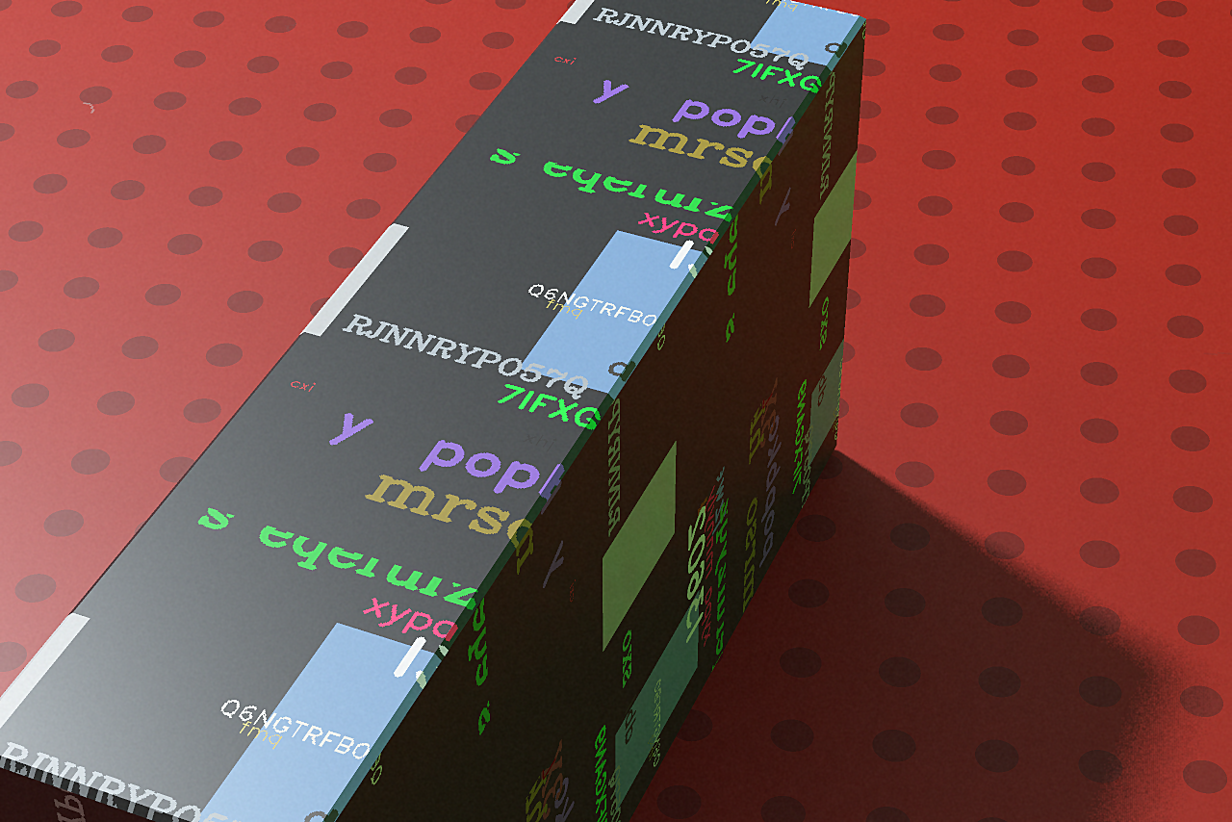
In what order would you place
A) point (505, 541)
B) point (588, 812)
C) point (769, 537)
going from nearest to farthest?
point (505, 541) → point (588, 812) → point (769, 537)

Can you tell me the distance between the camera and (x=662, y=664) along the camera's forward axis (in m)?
0.362

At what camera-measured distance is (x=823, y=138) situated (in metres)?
0.369

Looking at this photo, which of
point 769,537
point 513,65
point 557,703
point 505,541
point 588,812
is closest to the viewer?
point 505,541

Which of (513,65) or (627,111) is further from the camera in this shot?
(513,65)

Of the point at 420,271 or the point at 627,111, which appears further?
the point at 627,111

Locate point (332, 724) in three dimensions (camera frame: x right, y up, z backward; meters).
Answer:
(-0.029, -0.032, -0.271)

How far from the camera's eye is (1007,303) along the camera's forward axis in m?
0.457

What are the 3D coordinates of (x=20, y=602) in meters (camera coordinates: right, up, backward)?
(-0.091, -0.029, -0.402)

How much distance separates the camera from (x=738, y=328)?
35.4cm

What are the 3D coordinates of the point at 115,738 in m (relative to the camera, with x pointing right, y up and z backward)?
(-0.051, -0.034, -0.269)

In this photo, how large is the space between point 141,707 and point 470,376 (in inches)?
2.46

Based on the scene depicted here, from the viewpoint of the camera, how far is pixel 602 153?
1.142 ft

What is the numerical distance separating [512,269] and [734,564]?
2.98 inches

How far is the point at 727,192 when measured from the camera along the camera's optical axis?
0.341m

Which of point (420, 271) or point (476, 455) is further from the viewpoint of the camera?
point (420, 271)

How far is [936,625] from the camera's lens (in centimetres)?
39.7

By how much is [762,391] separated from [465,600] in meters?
0.100

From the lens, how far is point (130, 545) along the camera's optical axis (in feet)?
0.955

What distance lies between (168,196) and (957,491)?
159 mm

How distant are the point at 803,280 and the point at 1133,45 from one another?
0.168m

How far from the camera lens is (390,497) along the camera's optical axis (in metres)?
0.297

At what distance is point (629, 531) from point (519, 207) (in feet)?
0.147
